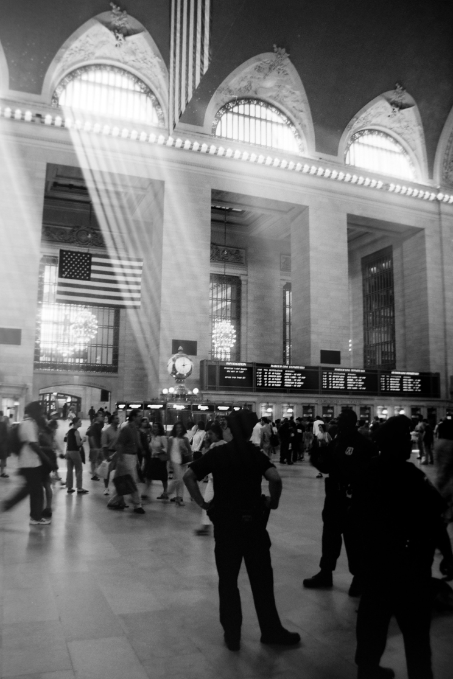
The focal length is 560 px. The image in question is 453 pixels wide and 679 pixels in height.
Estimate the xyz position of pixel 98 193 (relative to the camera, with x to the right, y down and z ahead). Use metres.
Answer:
(-6.13, -7.04, 26.53)

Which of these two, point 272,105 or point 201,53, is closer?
point 201,53

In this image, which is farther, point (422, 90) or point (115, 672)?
point (422, 90)

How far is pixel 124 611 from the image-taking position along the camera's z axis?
3.89 metres

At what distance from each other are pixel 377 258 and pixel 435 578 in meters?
29.0

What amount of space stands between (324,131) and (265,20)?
213 inches

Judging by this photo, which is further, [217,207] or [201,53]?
[217,207]

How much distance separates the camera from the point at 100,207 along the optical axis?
27803 millimetres

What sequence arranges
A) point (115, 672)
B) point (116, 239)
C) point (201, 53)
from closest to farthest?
point (115, 672), point (201, 53), point (116, 239)

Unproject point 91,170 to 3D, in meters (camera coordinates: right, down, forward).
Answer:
(-5.37, -6.70, 21.89)

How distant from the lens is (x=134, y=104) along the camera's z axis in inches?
884

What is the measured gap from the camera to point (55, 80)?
69.3 feet

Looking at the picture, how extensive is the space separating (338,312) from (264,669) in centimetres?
2166

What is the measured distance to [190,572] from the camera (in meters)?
4.92

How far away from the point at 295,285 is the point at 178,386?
8283mm

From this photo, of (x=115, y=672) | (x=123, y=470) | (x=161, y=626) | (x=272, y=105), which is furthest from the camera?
(x=272, y=105)

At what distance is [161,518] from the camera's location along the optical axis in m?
7.51

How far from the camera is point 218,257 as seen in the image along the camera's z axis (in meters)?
31.0

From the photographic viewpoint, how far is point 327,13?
21526mm

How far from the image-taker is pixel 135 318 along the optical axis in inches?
1170

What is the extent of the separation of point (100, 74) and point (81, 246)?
9.49 metres

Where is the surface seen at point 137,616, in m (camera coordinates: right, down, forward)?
(-0.60, 1.88, 3.80)

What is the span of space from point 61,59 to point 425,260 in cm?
1823
